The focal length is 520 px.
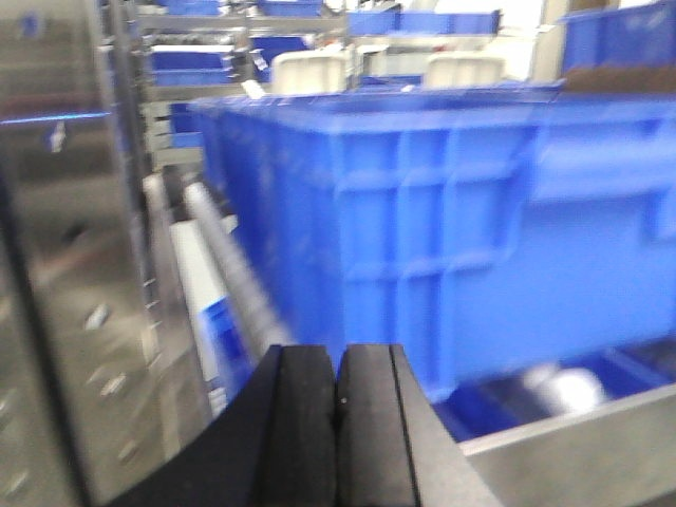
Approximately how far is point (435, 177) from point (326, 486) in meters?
0.210

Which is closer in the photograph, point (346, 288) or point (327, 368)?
point (327, 368)

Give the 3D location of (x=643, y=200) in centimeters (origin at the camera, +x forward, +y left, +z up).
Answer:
(32.1, -19.4, 1.9)

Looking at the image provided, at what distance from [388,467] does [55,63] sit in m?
0.203

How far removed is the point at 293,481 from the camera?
0.242ft

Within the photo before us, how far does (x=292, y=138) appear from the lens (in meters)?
0.308

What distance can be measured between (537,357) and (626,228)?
97 millimetres

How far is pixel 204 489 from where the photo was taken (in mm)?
67

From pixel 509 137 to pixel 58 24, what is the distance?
0.213 metres

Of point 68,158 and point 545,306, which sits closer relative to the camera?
point 68,158

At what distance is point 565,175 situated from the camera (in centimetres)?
27.3

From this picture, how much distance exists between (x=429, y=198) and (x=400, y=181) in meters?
0.018

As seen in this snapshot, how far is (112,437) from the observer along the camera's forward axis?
0.293m

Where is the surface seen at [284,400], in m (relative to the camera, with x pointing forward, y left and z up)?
(0.090, 0.007, -0.029)

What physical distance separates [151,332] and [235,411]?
0.214m

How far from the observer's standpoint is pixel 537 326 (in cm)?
32.5

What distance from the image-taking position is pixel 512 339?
320 millimetres

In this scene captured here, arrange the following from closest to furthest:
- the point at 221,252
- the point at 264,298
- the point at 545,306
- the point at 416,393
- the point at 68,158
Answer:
the point at 416,393
the point at 68,158
the point at 545,306
the point at 264,298
the point at 221,252

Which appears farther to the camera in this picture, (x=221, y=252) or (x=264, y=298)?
(x=221, y=252)

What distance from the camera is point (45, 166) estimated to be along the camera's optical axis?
229 millimetres

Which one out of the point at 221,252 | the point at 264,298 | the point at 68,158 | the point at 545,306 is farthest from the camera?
the point at 221,252

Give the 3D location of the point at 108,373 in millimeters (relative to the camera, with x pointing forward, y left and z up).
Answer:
(277, 115, -76)

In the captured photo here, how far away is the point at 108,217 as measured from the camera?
0.812 feet
